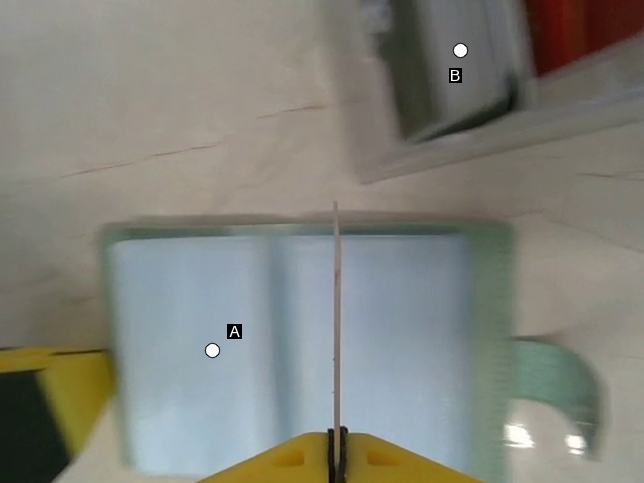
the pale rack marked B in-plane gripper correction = 3 cm to the right, then 7 cm up
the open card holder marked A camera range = 20 cm
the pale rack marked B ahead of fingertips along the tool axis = 5 cm
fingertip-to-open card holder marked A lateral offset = 5 cm to the left
